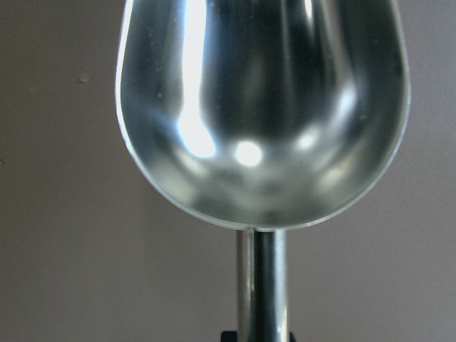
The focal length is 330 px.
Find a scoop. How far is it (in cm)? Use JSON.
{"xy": [263, 110], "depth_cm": 13.5}
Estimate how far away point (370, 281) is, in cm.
27.1
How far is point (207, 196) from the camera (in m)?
0.12
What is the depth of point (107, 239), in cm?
24.5
